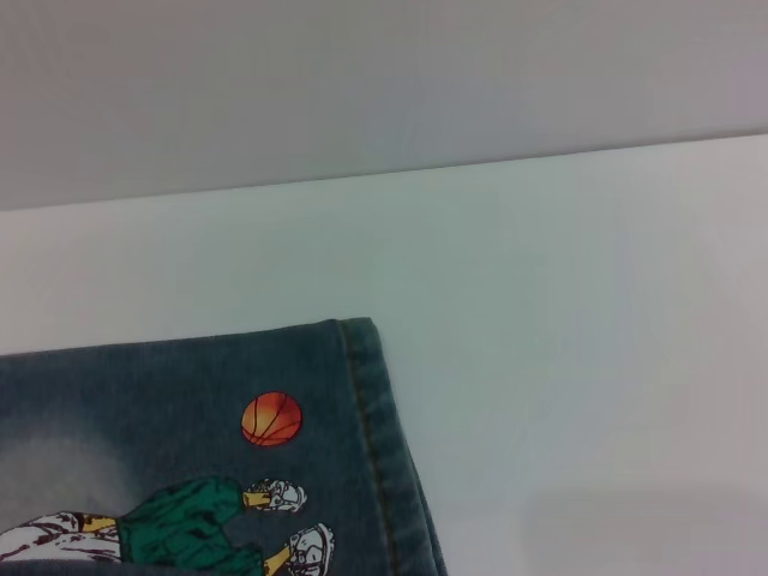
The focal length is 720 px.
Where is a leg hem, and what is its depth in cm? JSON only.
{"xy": [366, 397], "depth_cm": 33.8}
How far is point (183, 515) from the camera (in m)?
0.31
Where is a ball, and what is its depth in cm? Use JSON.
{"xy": [273, 418], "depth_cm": 33.4}
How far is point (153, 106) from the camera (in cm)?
37.9
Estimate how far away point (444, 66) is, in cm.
37.8
